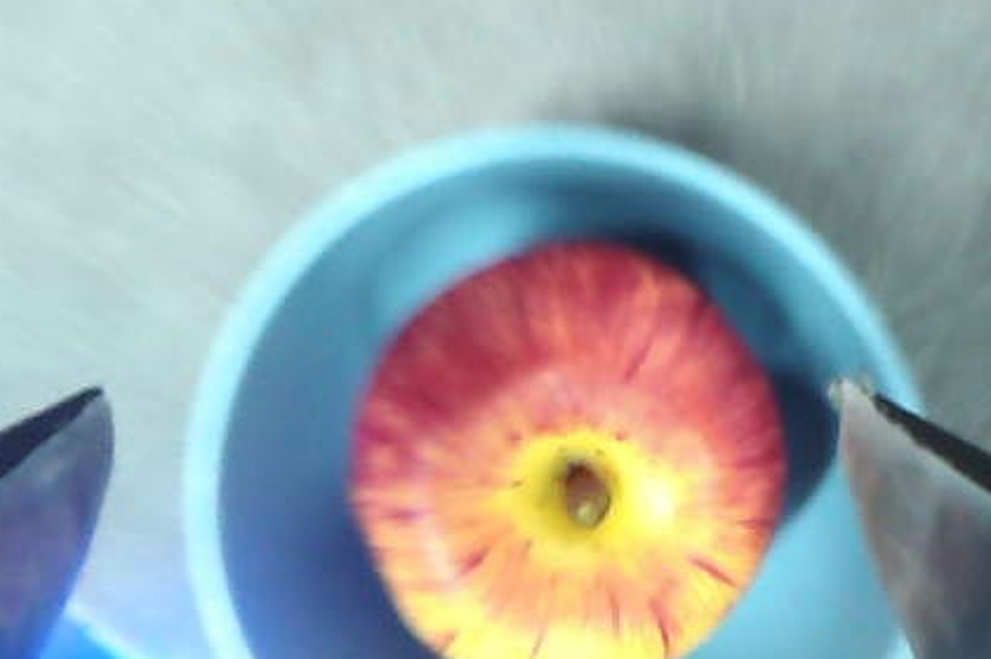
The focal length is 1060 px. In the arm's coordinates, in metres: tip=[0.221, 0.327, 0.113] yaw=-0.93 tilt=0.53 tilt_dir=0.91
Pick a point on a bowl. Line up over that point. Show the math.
Bowl: at (286, 450)
Spot straight below the gripper: (538, 438)
Offset right in the picture: about -0.051 m
Offset up in the picture: about -0.005 m
Picture right, in the arm's axes = (cos(yaw), sin(yaw)) = (cos(-0.93), sin(-0.93)) = (0.598, -0.802)
Picture up, in the arm's axes = (-sin(yaw), cos(yaw)) = (0.802, 0.598)
Move = offset right * picture right + offset up * picture up = -0.051 * (0.598, -0.802) + (-0.005) * (0.802, 0.598) = (-0.035, 0.038) m
Goal = tip + move = (0.221, 0.327) + (-0.035, 0.038) = (0.186, 0.365) m
Length of the move = sqrt((-0.035)^2 + 0.038^2) = 0.052 m
Lined up before the move (within 0.02 m)? 0.052 >= 0.02, so no
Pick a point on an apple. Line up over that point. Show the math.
Apple: at (570, 464)
Spot straight below the gripper: (538, 438)
Offset right in the picture: about 0.004 m
Offset up in the picture: about -0.004 m
Picture right, in the arm's axes = (cos(yaw), sin(yaw)) = (cos(-0.93), sin(-0.93)) = (0.598, -0.802)
Picture up, in the arm's axes = (-sin(yaw), cos(yaw)) = (0.802, 0.598)
Move = offset right * picture right + offset up * picture up = 0.004 * (0.598, -0.802) + (-0.004) * (0.802, 0.598) = (-0.001, -0.006) m
Goal = tip + move = (0.221, 0.327) + (-0.001, -0.006) = (0.220, 0.321) m
Length of the move = sqrt((-0.001)^2 + (-0.006)^2) = 0.006 m
Lined up before the move (within 0.02 m)? 0.006 < 0.02, so yes
